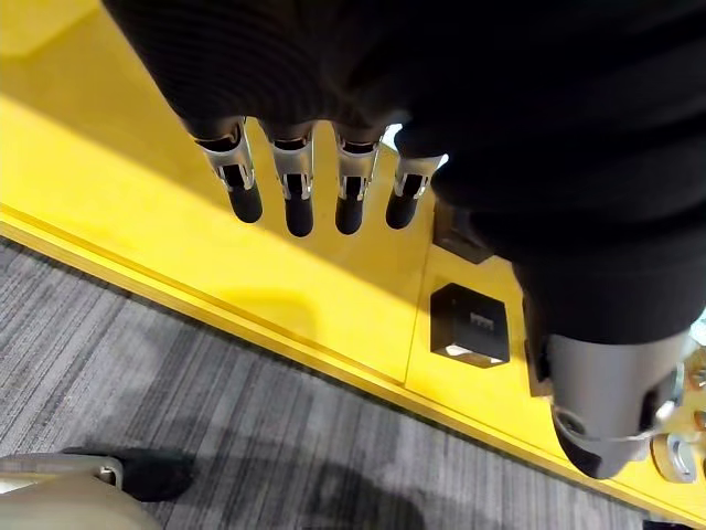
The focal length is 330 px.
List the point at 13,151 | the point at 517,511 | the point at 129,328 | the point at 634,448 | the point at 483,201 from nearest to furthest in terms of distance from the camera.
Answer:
the point at 483,201
the point at 634,448
the point at 13,151
the point at 129,328
the point at 517,511

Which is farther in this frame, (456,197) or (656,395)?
(656,395)

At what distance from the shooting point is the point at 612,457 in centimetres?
19.4

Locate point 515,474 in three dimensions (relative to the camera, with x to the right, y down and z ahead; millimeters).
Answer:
(347, 428, 730)

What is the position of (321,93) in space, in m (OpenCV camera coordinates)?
(-0.008, -0.041, 0.073)

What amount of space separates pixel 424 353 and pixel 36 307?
574 millimetres

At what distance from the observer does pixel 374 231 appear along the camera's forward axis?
553 mm

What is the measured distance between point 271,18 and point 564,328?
0.139 metres

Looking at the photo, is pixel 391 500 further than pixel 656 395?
Yes

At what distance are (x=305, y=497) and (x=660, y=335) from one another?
0.572 meters

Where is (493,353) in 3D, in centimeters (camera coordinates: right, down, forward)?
(20.0, 11.1, 49.1)

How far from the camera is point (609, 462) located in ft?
0.652

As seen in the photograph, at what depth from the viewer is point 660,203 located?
0.253 ft

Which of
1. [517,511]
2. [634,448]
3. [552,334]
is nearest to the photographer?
[552,334]

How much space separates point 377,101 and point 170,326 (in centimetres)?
59.0

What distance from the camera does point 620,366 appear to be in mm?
137

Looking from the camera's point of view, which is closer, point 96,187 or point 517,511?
point 96,187

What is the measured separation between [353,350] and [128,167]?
377mm

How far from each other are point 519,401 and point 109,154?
2.255 feet

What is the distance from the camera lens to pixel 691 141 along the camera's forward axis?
0.065 m

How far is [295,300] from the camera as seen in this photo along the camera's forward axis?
0.446m

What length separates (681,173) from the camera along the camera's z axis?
0.070m

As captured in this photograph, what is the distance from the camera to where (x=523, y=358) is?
0.575 meters
